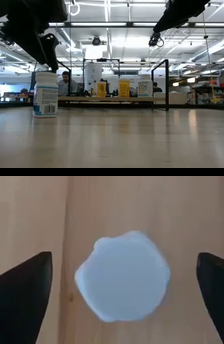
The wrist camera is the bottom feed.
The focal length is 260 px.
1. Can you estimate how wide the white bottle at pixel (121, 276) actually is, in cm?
4.3
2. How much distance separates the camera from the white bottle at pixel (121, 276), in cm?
12.3
